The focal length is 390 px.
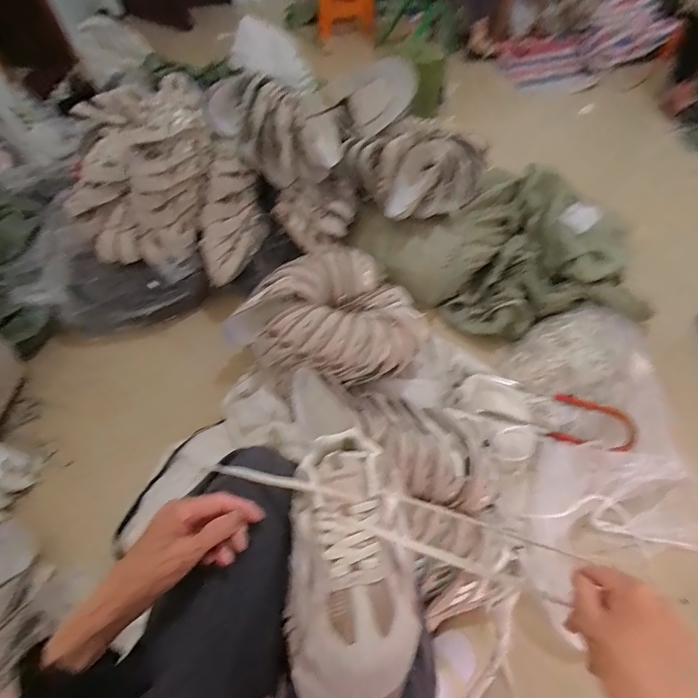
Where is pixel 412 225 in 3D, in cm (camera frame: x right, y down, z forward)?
(17.1, -33.3, 104.6)

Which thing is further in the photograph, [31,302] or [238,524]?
[31,302]

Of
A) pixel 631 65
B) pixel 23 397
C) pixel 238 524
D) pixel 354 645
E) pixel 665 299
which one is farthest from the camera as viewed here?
pixel 631 65

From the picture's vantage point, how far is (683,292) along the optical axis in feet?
3.838

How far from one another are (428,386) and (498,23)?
88.57 inches

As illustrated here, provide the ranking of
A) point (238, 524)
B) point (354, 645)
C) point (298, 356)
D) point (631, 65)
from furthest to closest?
point (631, 65)
point (298, 356)
point (238, 524)
point (354, 645)

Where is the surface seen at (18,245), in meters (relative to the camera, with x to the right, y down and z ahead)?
(-0.921, -0.288, 1.080)

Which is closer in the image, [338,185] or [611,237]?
[611,237]

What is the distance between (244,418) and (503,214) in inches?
36.31

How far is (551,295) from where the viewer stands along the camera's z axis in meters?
1.003

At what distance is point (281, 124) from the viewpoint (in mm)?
1040

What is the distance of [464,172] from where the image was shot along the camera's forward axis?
106.9 cm

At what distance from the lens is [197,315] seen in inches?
43.96

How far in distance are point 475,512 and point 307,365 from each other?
0.448 meters

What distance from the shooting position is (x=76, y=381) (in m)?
1.021

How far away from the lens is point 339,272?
1.001 meters

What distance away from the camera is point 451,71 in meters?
2.140

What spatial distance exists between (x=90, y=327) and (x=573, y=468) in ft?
4.031

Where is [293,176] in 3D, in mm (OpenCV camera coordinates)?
(-156, -491, 1102)

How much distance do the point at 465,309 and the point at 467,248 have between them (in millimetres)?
171

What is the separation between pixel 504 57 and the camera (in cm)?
211.0

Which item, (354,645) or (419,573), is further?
(419,573)

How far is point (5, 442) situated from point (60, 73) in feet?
4.993
